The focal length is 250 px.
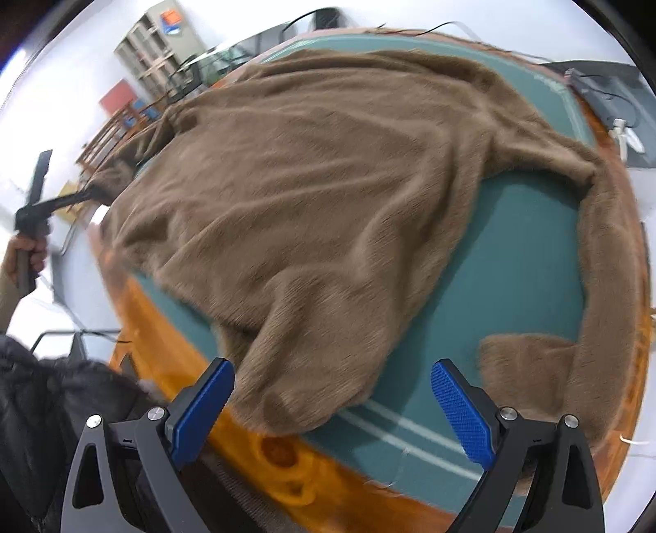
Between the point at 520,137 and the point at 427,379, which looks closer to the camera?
the point at 427,379

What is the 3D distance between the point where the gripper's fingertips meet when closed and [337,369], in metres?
0.010

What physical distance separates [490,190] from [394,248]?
0.117m

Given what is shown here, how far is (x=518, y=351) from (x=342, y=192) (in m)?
0.174

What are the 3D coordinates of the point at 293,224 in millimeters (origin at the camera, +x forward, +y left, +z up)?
(184, 29, 46)

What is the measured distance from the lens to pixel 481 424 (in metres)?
0.060

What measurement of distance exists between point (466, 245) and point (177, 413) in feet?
0.634

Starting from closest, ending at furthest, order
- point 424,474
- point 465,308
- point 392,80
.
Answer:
point 424,474 < point 465,308 < point 392,80

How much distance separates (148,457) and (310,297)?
0.118 meters

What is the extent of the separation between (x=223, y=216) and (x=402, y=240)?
0.140 metres

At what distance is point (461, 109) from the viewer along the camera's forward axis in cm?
20.8

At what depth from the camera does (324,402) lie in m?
0.127

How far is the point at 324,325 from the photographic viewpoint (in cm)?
14.3

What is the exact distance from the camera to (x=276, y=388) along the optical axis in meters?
0.133

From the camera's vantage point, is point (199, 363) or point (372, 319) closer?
point (372, 319)

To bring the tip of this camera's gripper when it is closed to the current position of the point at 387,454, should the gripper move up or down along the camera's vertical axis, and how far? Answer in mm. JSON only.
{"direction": "down", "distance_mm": 66}

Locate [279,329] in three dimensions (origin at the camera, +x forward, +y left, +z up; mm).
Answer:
(140, 30, -25)

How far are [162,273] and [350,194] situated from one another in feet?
0.569

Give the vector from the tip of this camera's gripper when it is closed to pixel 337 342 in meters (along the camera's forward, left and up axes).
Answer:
(0.010, -0.002, 0.005)

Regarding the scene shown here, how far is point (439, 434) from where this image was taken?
0.124 metres

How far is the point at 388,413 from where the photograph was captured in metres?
0.137

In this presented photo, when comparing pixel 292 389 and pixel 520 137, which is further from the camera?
pixel 520 137

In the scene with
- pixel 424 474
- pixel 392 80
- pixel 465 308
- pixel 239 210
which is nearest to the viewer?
pixel 424 474

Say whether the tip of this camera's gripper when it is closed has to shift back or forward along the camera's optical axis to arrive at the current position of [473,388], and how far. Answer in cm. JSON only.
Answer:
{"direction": "back", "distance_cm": 5.0}

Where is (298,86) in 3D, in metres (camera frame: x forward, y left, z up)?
(0.291, 0.051, 0.302)

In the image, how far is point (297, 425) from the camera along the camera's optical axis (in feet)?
0.410

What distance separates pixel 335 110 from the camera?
0.243m
